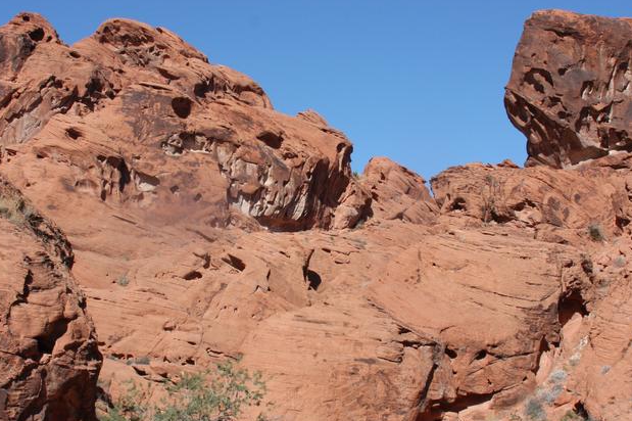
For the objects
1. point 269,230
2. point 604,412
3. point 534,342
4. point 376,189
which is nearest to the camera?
point 604,412

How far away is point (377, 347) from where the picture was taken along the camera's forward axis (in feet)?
69.5

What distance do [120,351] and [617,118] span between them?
2677cm

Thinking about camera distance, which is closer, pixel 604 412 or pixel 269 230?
pixel 604 412

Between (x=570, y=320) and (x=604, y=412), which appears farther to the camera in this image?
(x=570, y=320)

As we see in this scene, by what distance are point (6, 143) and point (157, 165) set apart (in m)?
6.02

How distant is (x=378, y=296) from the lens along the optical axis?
23.7m

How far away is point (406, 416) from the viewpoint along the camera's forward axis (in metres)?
20.9

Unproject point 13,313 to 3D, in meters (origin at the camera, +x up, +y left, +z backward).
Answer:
(-1.10, 3.24, -8.93)

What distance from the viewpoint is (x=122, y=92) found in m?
33.4

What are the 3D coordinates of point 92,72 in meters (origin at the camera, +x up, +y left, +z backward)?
(5.55, 8.97, -33.63)

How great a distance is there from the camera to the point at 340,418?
2013 centimetres

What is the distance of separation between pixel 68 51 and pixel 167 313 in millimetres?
16747

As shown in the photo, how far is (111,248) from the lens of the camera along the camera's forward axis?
28105 mm

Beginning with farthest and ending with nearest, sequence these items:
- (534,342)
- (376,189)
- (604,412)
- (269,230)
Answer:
(376,189) → (269,230) → (534,342) → (604,412)

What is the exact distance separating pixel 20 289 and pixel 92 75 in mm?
25844

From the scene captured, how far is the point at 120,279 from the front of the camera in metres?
26.5

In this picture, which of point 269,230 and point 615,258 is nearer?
point 615,258

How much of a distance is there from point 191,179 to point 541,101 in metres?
18.4

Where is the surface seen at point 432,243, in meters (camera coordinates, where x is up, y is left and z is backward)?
(-1.00, -3.49, -25.51)

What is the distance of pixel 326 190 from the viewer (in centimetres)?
3805

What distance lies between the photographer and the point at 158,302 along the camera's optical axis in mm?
23164

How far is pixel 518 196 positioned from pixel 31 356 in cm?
2718
